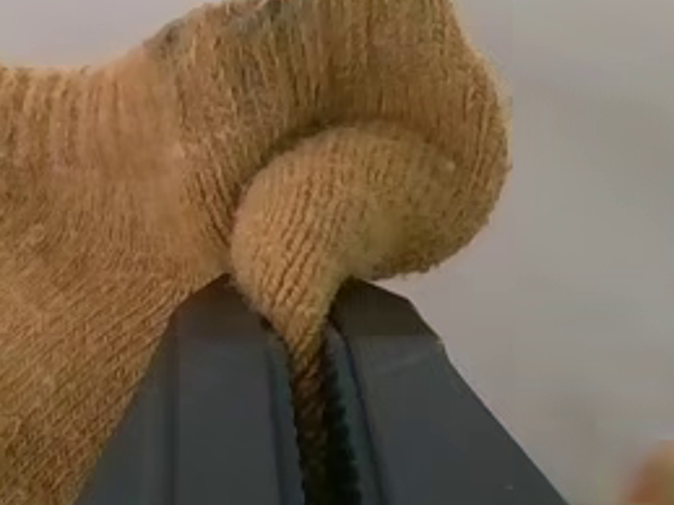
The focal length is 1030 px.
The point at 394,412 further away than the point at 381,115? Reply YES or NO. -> NO.
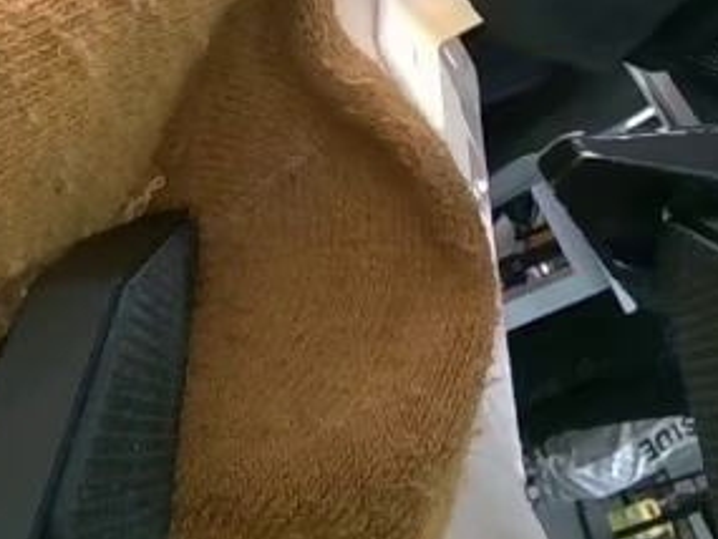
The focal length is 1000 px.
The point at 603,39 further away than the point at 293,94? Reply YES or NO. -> YES.
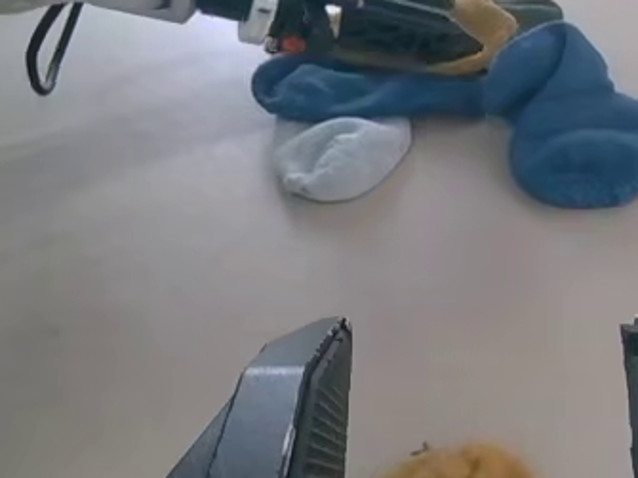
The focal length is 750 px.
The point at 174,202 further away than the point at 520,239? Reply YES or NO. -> YES.
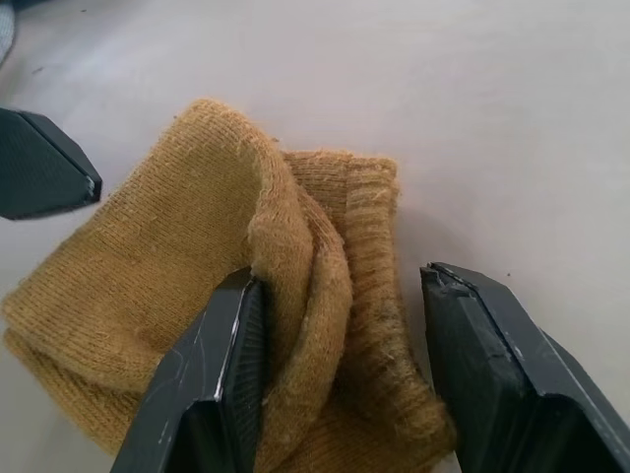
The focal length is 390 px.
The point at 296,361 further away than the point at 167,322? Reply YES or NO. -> NO.
